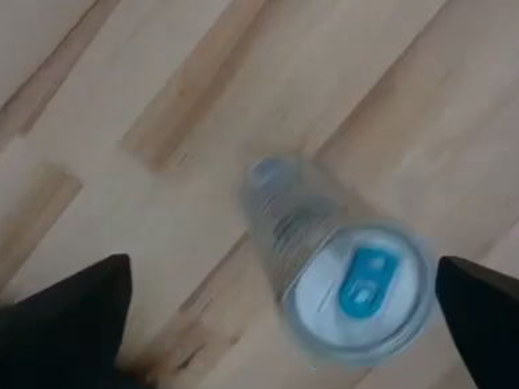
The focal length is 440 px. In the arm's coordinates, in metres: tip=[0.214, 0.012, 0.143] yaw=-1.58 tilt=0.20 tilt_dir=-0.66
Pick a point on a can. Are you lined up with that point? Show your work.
Can: pixel (348, 264)
Spot straight below the gripper: (239, 187)
Error right in the image ≈ 0.023 m
Error up in the image ≈ -0.006 m
Image right, in the arm's axes = (cos(yaw), sin(yaw)) = (cos(-1.58), sin(-1.58)) = (-0.009, -1.000)
Image up, in the arm's axes = (-sin(yaw), cos(yaw)) = (1.000, -0.009)
Move = error right × image right + error up × image up = 0.023 × (-0.009, -1.000) + (-0.006) × (1.000, -0.009) = (-0.006, -0.023) m
New position = tip + move = (0.214, 0.012) + (-0.006, -0.023) = (0.208, -0.011) m
Length of the move = √((-0.006)² + (-0.023)²) = 0.024 m
Lined up (within 0.02 m)? 0.024 ≥ 0.02, so no
